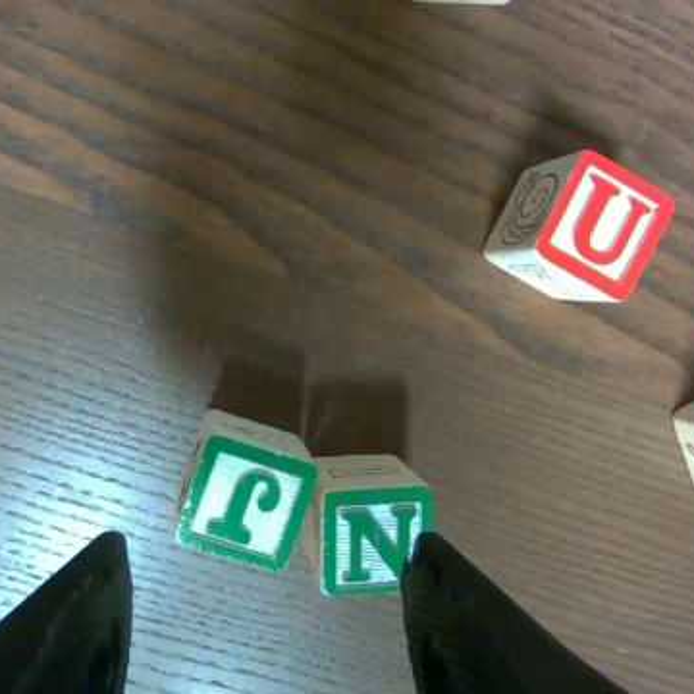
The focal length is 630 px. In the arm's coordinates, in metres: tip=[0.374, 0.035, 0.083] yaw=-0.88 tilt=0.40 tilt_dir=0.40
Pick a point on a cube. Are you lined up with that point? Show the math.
Cube: pixel (251, 475)
Going straight down, the gripper lands at: (227, 465)
Error right in the image ≈ 0.006 m
Error up in the image ≈ -0.002 m
Image right, in the arm's axes = (cos(yaw), sin(yaw)) = (cos(-0.88), sin(-0.88)) = (0.637, -0.771)
Image up, in the arm's axes = (-sin(yaw), cos(yaw)) = (0.771, 0.637)
Move = error right · image right + error up · image up = 0.006 · (0.637, -0.771) + (-0.002) · (0.771, 0.637) = (0.002, -0.006) m
New position = tip + move = (0.374, 0.035) + (0.002, -0.006) = (0.376, 0.029) m
Distance to move = √(0.002² + (-0.006)²) = 0.006 m
Lined up (within 0.02 m)? 0.006 < 0.02, so yes
